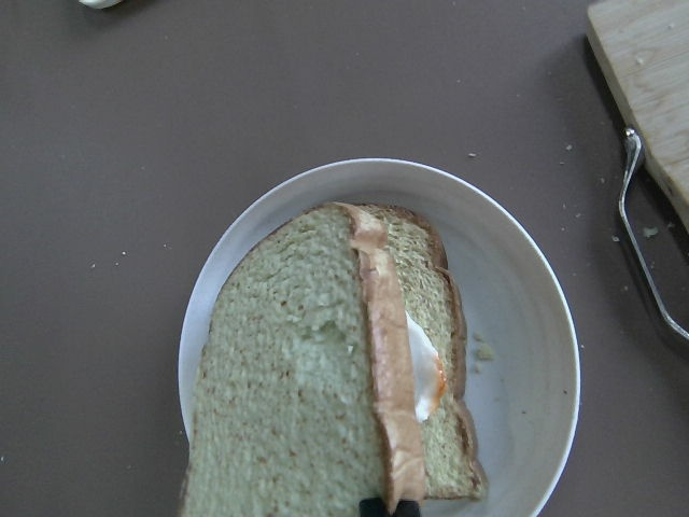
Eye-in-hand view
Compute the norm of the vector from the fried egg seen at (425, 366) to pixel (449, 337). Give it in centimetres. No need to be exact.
4 centimetres
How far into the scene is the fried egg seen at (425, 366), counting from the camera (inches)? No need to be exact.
8 inches
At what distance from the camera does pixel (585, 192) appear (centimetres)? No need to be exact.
23 centimetres
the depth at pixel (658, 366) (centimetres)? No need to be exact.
21 centimetres
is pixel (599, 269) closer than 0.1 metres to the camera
no
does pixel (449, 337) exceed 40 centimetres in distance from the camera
no
